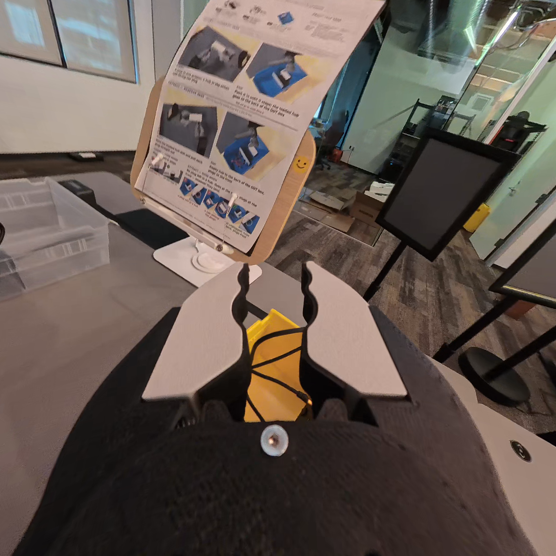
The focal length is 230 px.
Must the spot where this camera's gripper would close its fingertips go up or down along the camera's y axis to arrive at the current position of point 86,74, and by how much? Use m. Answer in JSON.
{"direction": "up", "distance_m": 1.981}

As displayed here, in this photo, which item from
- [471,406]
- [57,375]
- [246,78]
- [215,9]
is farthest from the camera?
[471,406]

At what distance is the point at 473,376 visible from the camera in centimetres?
146.3

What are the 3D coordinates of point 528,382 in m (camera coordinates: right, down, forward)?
(1.736, 0.723, 1.619)

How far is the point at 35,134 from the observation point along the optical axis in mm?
2164

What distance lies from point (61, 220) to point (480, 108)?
6630mm

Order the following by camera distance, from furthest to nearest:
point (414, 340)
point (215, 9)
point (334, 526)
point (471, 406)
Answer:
point (414, 340)
point (471, 406)
point (215, 9)
point (334, 526)

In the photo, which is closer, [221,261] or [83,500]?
[83,500]

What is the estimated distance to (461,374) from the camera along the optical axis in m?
1.515

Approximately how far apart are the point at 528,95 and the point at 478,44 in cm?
132.4

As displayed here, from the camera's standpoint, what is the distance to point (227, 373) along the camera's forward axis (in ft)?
0.225

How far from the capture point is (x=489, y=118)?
389.6 centimetres

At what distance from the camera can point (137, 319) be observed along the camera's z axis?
0.408 meters

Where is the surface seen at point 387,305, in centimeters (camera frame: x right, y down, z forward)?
(89.2, 22.2, 189.3)

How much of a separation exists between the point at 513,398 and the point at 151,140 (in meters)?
2.081

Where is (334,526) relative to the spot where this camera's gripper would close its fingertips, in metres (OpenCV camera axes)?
(0.011, 0.049, -0.106)

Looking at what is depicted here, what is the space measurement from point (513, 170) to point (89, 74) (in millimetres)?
5987

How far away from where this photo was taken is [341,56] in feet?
1.103

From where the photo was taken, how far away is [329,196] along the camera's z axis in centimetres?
363.0

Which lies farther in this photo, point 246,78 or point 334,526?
point 246,78

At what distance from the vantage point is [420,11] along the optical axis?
442.0 cm

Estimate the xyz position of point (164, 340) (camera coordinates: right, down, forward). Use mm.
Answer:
(-38, 21, 79)

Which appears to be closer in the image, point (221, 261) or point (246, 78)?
point (246, 78)

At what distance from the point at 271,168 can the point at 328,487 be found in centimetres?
38.1

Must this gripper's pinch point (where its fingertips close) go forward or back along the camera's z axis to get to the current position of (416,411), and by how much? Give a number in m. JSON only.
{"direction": "back", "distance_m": 0.086}

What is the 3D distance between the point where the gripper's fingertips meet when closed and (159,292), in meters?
0.399

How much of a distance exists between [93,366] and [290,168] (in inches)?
16.03
